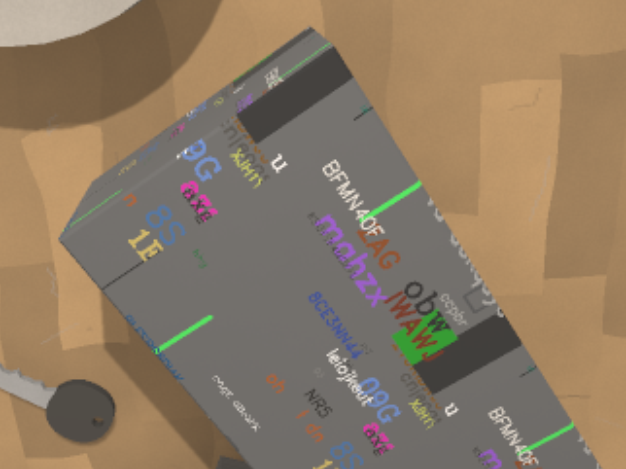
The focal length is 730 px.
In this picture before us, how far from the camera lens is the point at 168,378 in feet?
0.792

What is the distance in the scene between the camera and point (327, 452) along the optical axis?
0.197m

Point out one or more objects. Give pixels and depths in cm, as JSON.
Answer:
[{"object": "box", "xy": [335, 327], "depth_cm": 18.4}, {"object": "key", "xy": [61, 401], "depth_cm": 23.6}]

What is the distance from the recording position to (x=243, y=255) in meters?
0.175

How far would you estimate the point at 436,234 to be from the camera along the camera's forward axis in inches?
7.01

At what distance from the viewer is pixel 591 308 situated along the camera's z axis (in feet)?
0.816

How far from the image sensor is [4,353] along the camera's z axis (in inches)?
9.11

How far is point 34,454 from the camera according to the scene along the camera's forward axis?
9.70 inches
